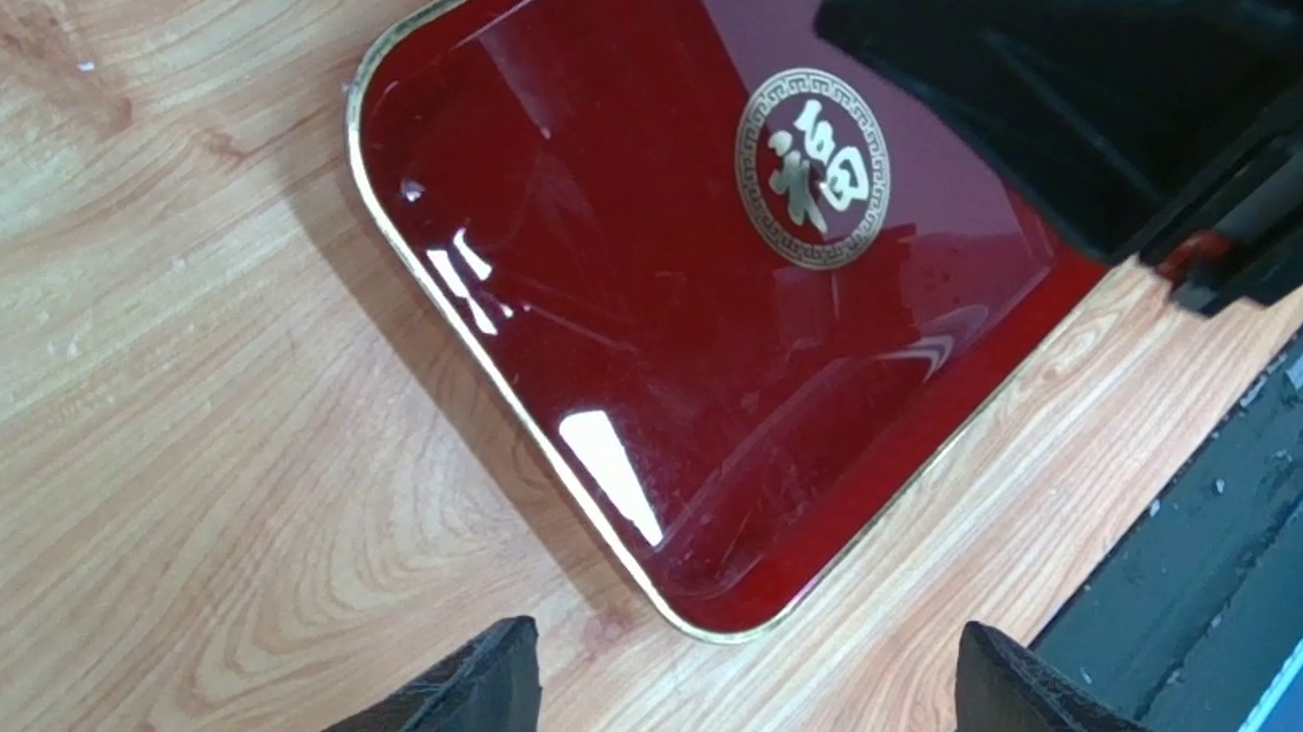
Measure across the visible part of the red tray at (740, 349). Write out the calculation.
True size ≈ 17.9 cm
Edge pixels: (424, 11), (916, 472)
Size in the image = sqrt((916 - 424)^2 + (472 - 11)^2) = 674 px
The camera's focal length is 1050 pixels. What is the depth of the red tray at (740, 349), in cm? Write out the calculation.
Depth = focal length * true size / size in the image = 1050 * 17.9 / 674 = 27.9 cm
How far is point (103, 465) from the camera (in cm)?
20.8
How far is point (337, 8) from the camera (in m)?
0.23
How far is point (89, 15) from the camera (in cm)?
20.0
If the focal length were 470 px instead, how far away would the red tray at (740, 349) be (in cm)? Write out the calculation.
Depth = focal length * true size / size in the image = 470 * 17.9 / 674 = 12.5 cm
